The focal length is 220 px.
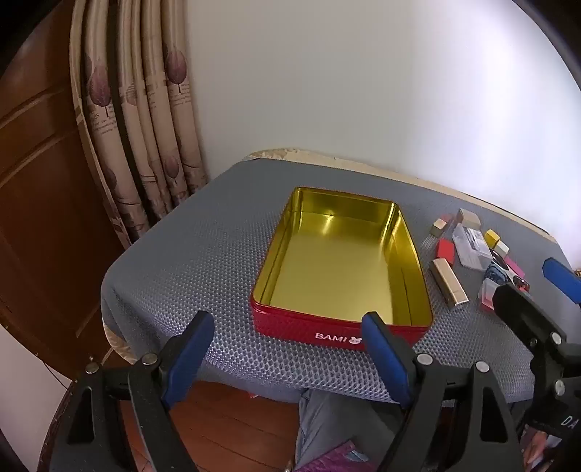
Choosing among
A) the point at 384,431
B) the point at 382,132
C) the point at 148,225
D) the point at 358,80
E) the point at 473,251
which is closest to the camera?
the point at 384,431

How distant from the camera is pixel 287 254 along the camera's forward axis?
13.07 inches

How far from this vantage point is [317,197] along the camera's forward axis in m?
0.373

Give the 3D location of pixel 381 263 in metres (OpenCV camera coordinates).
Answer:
(0.140, 0.018, 0.318)

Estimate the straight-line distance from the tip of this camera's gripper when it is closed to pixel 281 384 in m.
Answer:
0.130

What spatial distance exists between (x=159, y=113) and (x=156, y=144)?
0.108 metres

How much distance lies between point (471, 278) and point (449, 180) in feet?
1.350

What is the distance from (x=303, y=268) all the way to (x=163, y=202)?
639 mm

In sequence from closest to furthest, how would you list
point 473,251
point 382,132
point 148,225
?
point 473,251 < point 382,132 < point 148,225

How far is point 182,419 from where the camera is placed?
552 millimetres

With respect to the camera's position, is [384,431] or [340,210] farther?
[340,210]

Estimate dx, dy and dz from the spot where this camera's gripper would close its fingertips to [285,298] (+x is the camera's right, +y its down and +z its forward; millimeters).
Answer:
(-3, 25, 144)

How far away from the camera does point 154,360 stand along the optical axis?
2.61 inches

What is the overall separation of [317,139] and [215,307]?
57.1 centimetres

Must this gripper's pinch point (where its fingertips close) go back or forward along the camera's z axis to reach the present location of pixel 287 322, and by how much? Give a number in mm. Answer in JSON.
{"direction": "forward", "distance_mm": 60}

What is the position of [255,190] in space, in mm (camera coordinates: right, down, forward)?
(-74, -134, 481)

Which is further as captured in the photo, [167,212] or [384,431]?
[167,212]

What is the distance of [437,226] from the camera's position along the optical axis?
1.181 ft

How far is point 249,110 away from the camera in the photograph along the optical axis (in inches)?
24.10

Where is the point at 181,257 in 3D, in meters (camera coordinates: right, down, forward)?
(-0.168, 0.010, 0.323)

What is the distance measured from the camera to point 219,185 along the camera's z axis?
504 mm

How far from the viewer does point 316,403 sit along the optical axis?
236 mm

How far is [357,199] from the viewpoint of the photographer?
0.359 meters

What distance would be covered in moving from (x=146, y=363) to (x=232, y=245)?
28.8 cm

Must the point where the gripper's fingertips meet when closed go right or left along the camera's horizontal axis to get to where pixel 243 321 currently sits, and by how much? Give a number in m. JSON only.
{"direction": "left", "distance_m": 0.053}

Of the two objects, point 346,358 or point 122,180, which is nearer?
point 346,358

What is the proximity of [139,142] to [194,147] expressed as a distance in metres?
0.232
